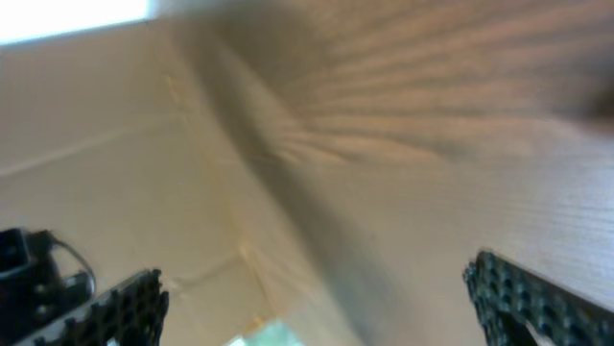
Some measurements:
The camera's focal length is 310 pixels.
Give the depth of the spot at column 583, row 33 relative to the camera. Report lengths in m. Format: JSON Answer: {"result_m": 0.093}
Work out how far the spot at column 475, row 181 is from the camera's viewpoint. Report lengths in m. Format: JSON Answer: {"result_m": 0.145}
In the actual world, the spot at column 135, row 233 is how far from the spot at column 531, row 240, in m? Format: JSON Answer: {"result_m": 0.738}
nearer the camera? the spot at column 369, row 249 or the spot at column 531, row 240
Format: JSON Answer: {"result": "spot at column 531, row 240"}
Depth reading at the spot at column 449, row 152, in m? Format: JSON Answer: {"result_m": 0.151}
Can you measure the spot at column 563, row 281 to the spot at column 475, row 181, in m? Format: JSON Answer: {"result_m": 0.053}
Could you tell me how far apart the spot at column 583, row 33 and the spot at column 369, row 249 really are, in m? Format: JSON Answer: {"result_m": 0.194}
